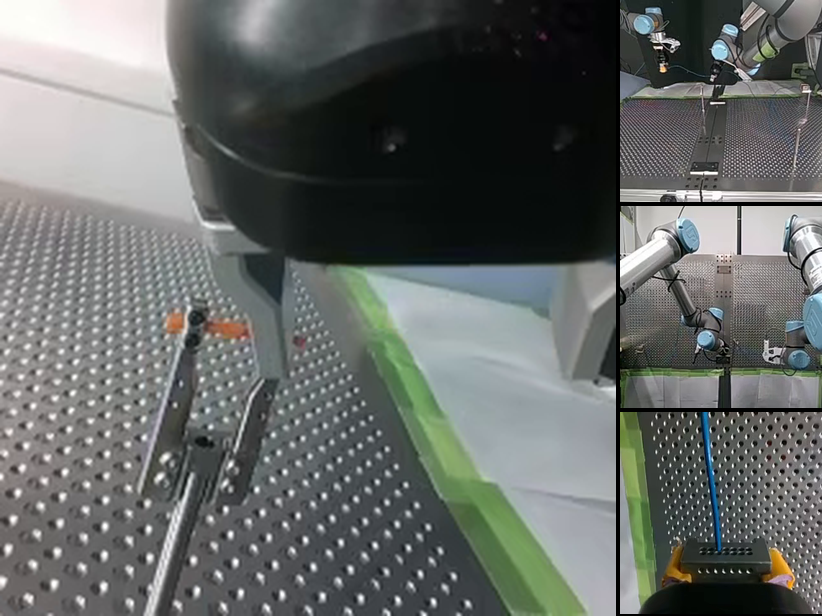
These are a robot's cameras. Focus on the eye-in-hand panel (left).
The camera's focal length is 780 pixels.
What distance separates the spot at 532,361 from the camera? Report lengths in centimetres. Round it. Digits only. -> 80
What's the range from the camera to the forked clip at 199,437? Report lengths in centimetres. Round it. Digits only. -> 23
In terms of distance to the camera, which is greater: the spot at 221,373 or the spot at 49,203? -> spot at 49,203
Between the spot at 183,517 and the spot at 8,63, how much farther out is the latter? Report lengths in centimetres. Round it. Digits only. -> 94
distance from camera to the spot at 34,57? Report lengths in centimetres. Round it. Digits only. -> 119
